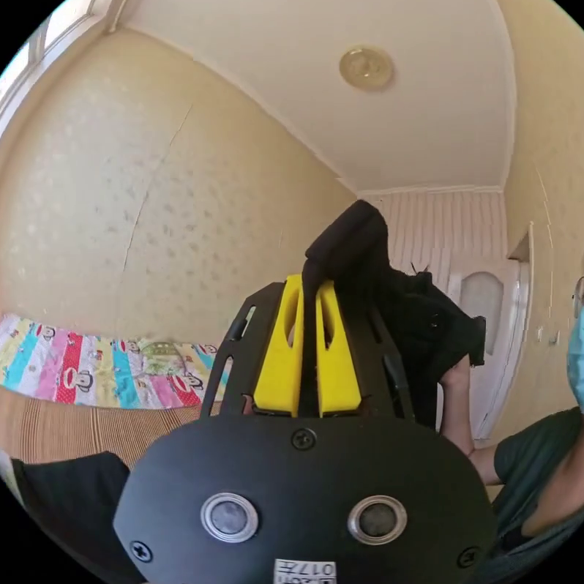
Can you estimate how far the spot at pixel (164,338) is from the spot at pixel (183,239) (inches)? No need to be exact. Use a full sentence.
As the crow flies, the spot at pixel (183,239) to the spot at pixel (164,338) is 32 inches.
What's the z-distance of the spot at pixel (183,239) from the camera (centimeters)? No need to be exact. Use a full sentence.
The camera is separated from the spot at pixel (183,239) by 152 centimeters.
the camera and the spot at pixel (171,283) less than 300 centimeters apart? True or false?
True.
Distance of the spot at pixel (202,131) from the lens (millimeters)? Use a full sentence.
The estimated depth of the spot at pixel (202,131) from the camera is 1415 millimeters.
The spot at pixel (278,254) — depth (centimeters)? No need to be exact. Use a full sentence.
From the lens, the spot at pixel (278,254) is about 215 centimeters away.
